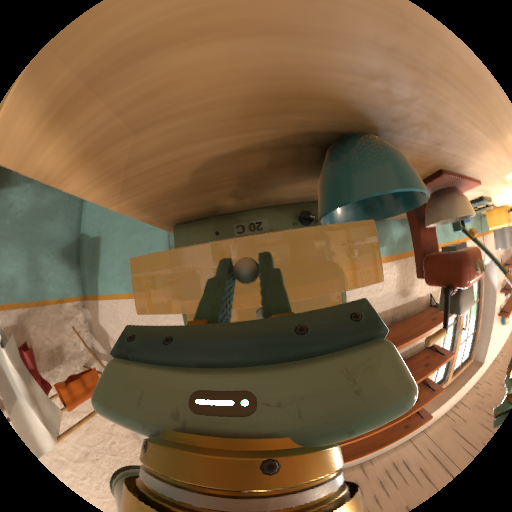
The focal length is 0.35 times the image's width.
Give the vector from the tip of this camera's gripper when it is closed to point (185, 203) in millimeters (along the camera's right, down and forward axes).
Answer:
(-94, -84, 86)

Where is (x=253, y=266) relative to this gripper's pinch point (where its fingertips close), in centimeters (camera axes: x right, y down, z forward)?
(0.6, 0.0, -1.7)

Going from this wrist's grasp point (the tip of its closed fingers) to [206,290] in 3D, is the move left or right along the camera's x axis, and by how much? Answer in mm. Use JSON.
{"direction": "left", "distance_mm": 23}

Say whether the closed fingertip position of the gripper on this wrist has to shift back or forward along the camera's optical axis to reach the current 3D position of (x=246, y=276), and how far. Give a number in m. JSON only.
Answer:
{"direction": "back", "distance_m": 0.019}

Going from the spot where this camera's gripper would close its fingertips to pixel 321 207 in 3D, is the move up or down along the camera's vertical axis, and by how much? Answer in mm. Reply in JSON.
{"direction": "up", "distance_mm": 50}

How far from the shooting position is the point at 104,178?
0.12m

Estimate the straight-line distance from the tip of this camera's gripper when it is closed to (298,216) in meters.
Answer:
0.18

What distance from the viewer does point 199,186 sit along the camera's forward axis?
0.650 ft

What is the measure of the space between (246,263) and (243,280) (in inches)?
0.52

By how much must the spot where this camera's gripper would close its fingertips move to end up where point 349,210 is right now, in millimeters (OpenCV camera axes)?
(124, -64, 45)

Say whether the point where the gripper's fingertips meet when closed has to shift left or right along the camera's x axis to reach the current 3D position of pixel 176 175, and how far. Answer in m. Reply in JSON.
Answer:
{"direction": "left", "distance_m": 0.075}

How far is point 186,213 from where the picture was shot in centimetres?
27.8

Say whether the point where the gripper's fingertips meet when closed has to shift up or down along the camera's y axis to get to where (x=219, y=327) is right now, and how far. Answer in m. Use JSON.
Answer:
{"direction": "down", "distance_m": 0.019}

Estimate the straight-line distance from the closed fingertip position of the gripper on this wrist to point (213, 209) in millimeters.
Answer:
169

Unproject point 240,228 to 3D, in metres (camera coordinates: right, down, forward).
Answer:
(-0.026, -0.047, 0.303)

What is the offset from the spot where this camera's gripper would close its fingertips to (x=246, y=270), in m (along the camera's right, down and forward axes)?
(0.001, 0.003, -0.018)

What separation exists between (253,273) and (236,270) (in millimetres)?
13

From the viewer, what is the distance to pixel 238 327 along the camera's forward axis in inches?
2.44

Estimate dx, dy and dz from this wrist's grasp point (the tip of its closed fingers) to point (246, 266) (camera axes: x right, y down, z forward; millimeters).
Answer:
(1, 0, -18)
